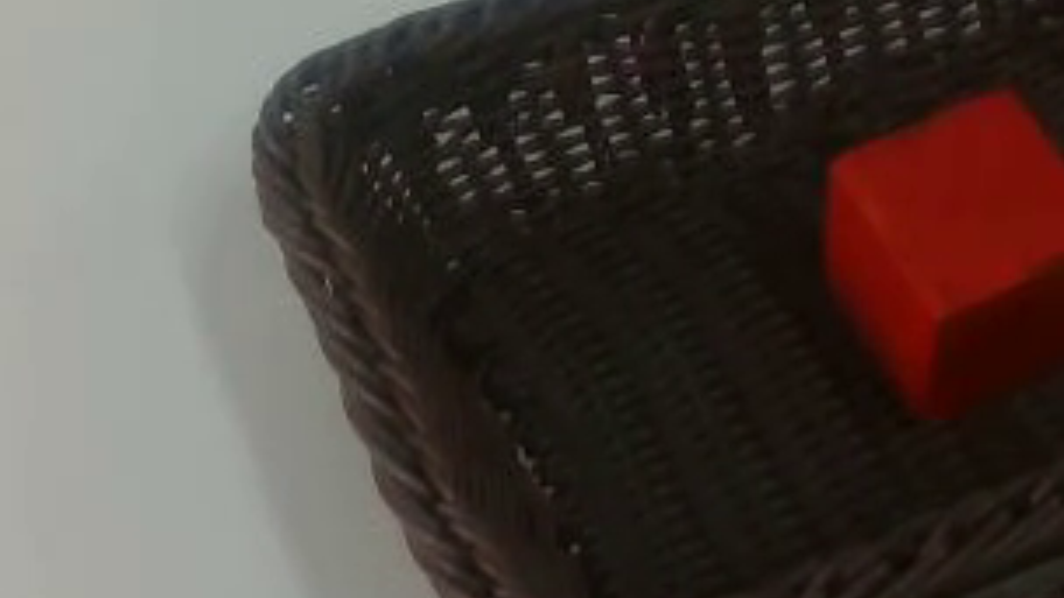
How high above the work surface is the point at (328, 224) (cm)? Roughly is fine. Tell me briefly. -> Its height is 7 centimeters.
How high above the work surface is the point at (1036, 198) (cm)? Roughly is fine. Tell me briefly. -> It's 7 centimeters up.
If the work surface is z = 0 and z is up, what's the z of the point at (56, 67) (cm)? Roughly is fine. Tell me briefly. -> Its height is 0 centimeters.
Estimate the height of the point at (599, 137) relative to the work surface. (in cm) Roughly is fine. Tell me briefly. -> Its height is 3 centimeters.
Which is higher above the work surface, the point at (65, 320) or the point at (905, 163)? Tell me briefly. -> The point at (905, 163) is higher.
